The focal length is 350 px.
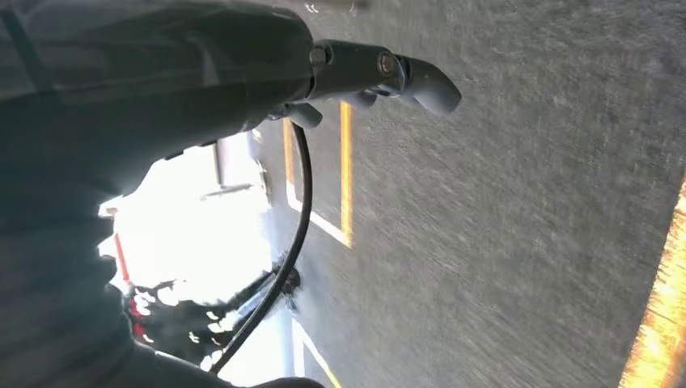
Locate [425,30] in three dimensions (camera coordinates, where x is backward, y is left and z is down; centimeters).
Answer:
(-70.2, -16.6, -32.6)

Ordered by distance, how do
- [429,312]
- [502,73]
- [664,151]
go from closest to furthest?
[664,151]
[502,73]
[429,312]

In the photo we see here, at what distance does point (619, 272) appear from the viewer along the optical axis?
472mm

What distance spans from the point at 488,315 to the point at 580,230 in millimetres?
249

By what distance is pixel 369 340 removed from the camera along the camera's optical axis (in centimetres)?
101.6

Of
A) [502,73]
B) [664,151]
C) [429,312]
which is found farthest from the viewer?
[429,312]

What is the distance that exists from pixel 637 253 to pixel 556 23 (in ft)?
1.099

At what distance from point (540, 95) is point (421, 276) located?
0.454 metres

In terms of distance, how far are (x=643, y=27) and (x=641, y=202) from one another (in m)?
0.216

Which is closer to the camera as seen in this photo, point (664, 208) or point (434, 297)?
point (664, 208)

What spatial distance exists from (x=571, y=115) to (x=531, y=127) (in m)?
0.060

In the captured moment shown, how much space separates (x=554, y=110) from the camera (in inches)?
20.31

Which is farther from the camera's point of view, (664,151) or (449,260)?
(449,260)

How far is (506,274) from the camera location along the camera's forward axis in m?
0.618

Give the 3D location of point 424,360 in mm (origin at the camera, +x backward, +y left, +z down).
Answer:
(-833, -193, 405)

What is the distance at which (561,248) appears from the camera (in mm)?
533

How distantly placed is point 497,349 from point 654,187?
0.394 metres

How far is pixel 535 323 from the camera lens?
58.5 centimetres

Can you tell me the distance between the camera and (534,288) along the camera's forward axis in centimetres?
57.7

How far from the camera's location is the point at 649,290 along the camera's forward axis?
1.471ft

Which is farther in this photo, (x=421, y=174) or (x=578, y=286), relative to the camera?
(x=421, y=174)

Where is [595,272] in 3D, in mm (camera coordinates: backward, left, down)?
(-497, -363, 116)

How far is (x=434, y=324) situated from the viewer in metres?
0.789
